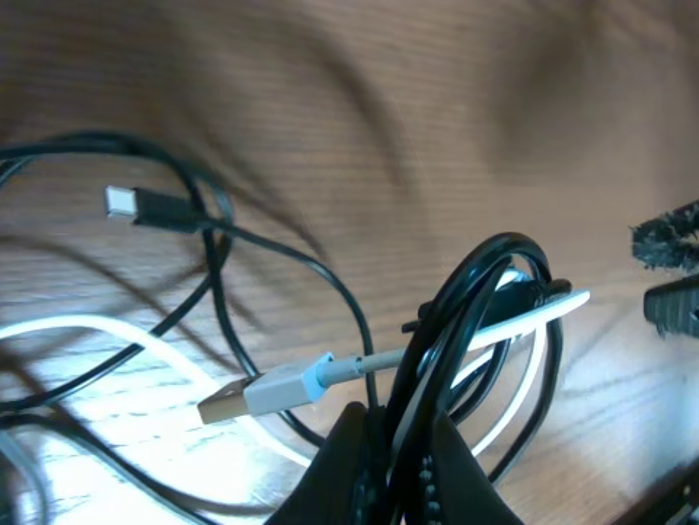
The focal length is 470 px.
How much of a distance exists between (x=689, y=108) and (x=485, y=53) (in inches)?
9.26

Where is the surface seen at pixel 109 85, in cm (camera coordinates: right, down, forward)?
(-7.2, -5.4, 15.1)

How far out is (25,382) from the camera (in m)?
0.151

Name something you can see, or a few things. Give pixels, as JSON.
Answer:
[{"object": "white cord", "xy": [267, 394]}, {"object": "black cord", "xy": [450, 317]}]

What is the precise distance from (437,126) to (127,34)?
128 millimetres

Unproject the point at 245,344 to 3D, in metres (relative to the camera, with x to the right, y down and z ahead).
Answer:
(-0.039, 0.031, 0.185)

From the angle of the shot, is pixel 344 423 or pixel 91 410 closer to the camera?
pixel 344 423

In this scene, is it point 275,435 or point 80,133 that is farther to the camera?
point 275,435

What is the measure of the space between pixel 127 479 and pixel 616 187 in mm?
317

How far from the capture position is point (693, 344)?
41.0cm

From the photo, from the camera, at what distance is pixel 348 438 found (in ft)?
0.252

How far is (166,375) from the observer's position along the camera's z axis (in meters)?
0.171

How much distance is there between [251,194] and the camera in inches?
6.99

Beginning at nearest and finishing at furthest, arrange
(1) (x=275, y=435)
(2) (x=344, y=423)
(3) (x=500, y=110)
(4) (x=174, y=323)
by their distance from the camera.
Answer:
(2) (x=344, y=423)
(4) (x=174, y=323)
(1) (x=275, y=435)
(3) (x=500, y=110)

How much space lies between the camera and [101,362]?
0.160 metres

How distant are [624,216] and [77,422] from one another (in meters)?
0.332

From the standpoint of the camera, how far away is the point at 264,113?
17.6 centimetres

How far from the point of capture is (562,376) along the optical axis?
11.85 inches
